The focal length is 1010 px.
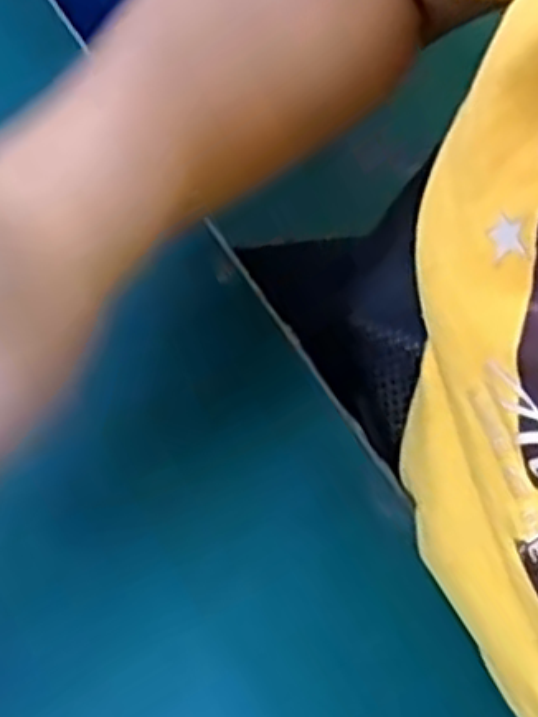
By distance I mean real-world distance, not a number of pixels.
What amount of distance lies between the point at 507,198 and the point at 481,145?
0.016m

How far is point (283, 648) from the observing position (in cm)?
33.8

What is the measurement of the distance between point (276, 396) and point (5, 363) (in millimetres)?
160

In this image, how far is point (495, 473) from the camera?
25.6cm

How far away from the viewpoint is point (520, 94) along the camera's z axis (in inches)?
9.10

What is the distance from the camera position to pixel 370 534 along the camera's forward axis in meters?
0.354

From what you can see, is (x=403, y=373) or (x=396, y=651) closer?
(x=396, y=651)

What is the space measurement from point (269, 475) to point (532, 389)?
0.149 m

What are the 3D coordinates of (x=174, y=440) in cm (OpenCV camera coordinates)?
(-3.5, 3.1, 37.7)

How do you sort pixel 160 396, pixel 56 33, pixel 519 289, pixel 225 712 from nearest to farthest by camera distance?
pixel 519 289
pixel 225 712
pixel 160 396
pixel 56 33

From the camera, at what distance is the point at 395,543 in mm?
349

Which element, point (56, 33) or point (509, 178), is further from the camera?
point (56, 33)

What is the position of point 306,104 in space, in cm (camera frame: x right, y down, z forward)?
(1.3, -8.4, 34.0)

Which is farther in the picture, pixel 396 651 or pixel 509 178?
pixel 396 651

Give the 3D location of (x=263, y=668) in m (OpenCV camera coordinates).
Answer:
(-0.002, 0.105, 0.335)

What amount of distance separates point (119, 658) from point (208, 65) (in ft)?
0.643

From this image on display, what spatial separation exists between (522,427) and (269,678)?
0.466 ft

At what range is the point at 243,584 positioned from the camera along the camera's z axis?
1.153 ft

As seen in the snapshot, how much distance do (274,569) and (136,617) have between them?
51 mm

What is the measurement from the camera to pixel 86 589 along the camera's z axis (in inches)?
13.81

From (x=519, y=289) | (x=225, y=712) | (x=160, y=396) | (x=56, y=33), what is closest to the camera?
(x=519, y=289)

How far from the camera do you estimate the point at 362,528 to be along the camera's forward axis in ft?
1.166

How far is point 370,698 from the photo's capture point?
0.323 metres
